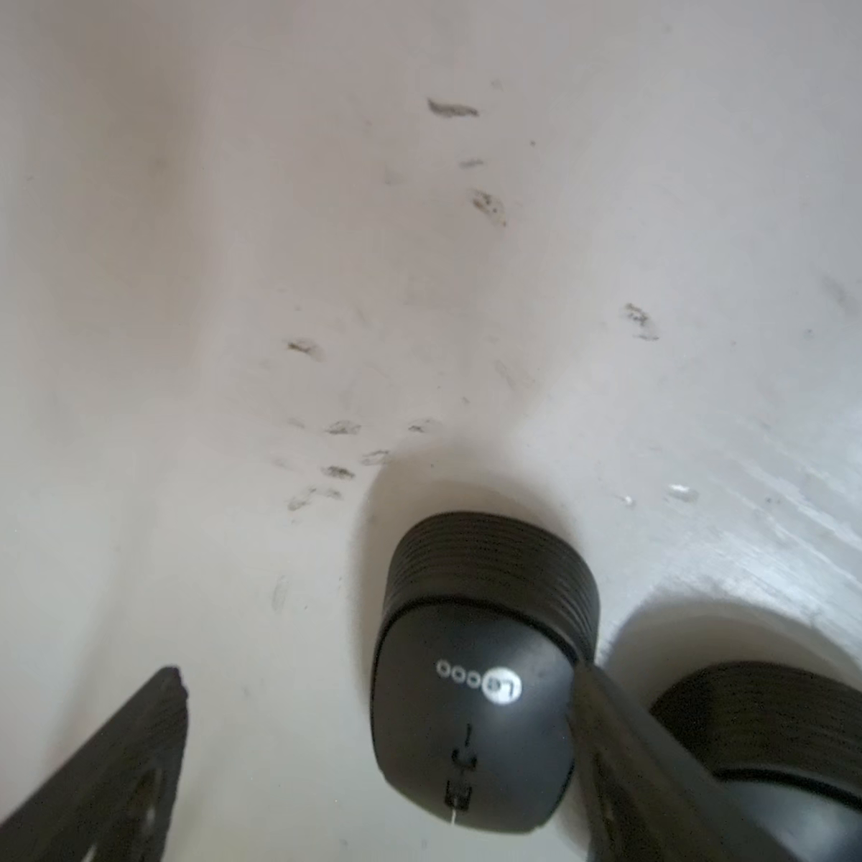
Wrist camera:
approach-axis distance from the gripper tips to the black mouse at column 488, row 612 ... 0.020 m
the black mouse at column 488, row 612 lateral displacement relative to the gripper ... Right 0.027 m
